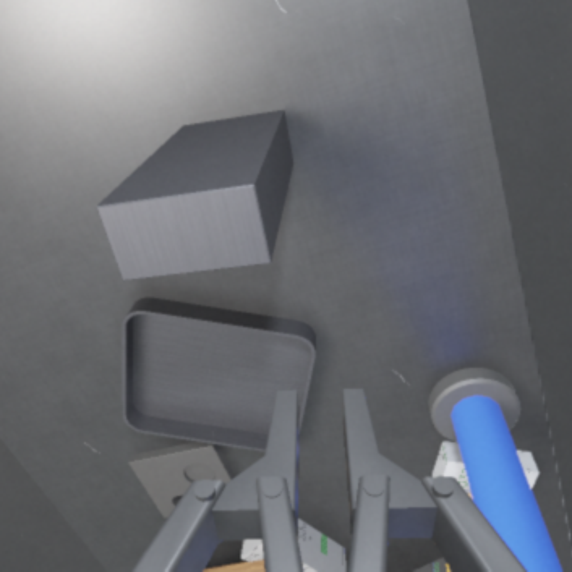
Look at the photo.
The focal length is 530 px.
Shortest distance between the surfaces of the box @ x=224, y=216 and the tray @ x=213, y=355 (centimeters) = 13.3
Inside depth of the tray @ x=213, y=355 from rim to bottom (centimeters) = 2.2
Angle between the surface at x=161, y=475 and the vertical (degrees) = 90
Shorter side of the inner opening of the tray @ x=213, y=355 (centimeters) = 15.4
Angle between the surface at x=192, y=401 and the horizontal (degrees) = 0
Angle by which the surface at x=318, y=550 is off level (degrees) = 90
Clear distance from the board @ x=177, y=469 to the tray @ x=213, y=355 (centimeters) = 1.9
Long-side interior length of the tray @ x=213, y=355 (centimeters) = 18.4
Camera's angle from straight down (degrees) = 31
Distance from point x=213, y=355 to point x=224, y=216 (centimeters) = 30.3
